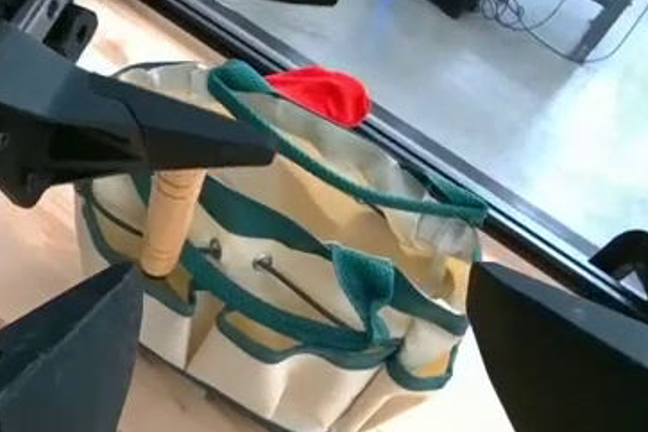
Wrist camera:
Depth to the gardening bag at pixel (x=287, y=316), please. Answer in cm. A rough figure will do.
25cm

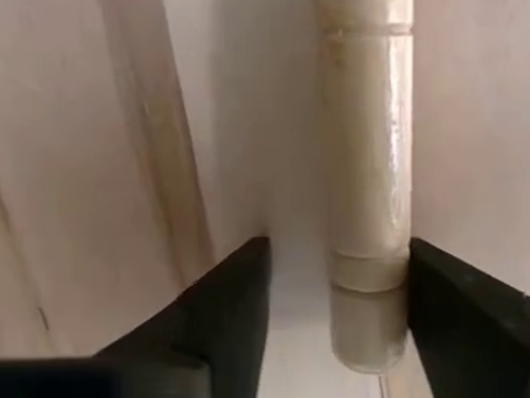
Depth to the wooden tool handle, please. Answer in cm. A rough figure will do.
8cm

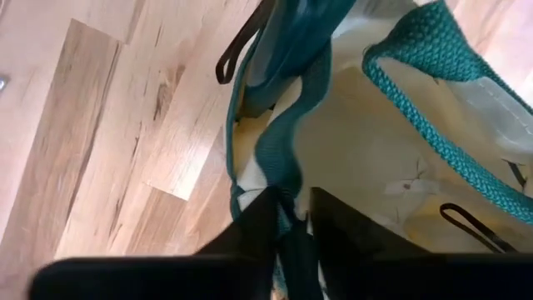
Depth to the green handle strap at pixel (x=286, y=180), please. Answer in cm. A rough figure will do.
10cm

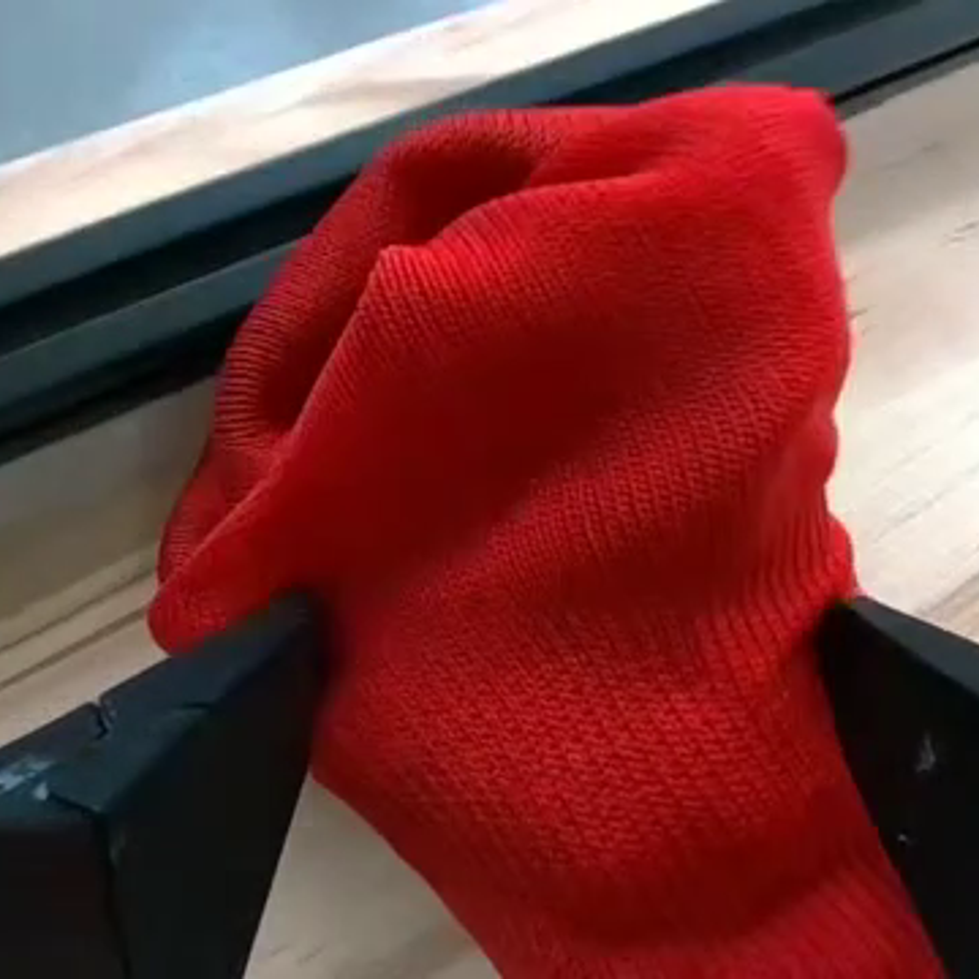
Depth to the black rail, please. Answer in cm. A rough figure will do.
11cm

